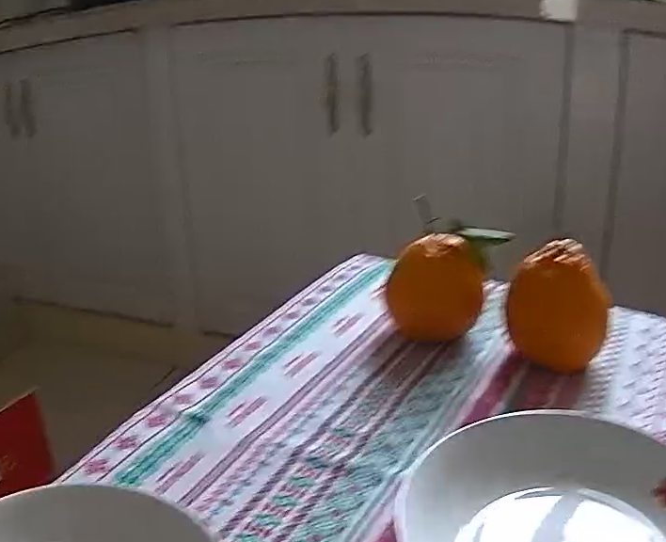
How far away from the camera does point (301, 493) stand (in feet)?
1.25

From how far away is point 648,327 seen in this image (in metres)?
0.56

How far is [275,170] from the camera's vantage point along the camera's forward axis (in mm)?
1326

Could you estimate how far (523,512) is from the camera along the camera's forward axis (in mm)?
353

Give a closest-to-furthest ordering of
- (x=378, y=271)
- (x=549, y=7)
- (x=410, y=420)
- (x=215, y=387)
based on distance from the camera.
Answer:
(x=410, y=420) < (x=215, y=387) < (x=378, y=271) < (x=549, y=7)

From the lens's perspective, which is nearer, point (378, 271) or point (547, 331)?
point (547, 331)

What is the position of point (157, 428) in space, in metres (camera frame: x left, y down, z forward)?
(0.115, 0.100, 0.441)

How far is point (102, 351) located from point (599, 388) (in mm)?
1475

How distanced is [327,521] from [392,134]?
36.50 inches

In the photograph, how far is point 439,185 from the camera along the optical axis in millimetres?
1200

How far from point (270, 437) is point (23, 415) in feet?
1.90

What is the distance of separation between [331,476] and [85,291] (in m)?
1.43

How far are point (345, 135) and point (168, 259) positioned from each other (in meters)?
0.52

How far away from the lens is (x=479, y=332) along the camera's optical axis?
55.1cm

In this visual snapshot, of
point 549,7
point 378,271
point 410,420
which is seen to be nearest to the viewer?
point 410,420

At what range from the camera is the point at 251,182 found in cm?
135.7

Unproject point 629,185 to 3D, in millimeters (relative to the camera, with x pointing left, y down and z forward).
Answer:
(-469, -152, 1051)

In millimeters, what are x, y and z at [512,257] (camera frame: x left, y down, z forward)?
(-307, -29, 1185)

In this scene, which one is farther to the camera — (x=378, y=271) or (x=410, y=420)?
(x=378, y=271)

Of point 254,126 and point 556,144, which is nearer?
point 556,144

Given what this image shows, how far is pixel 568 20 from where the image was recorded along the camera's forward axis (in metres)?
0.98

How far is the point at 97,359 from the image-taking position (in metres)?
1.69

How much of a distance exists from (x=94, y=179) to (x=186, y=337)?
0.42 metres
